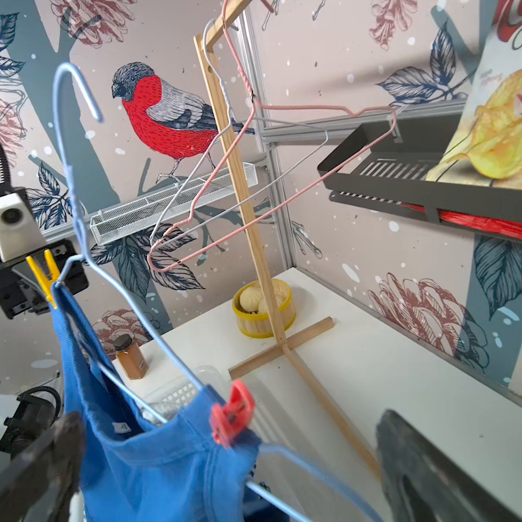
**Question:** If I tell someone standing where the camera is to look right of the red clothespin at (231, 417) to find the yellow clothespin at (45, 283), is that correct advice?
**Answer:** no

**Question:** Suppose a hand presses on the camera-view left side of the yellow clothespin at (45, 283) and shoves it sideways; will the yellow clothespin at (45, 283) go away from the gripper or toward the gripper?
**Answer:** toward the gripper

